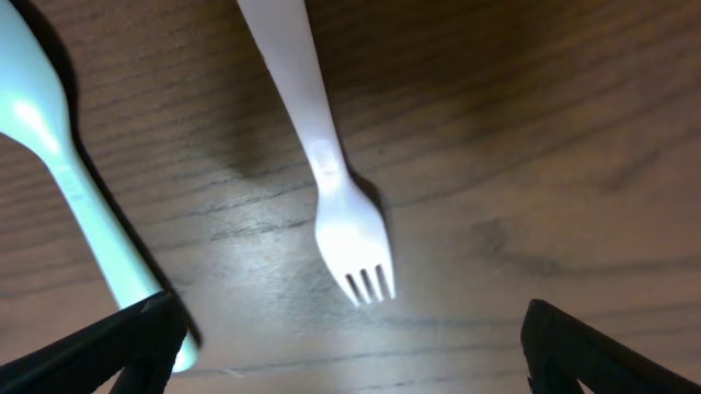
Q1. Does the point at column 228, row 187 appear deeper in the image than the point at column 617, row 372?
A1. yes

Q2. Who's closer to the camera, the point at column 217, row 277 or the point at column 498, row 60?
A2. point at column 498, row 60

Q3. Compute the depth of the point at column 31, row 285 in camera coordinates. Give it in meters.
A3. 0.149

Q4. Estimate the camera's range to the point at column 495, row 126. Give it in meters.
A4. 0.129

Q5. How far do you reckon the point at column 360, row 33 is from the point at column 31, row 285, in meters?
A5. 0.169

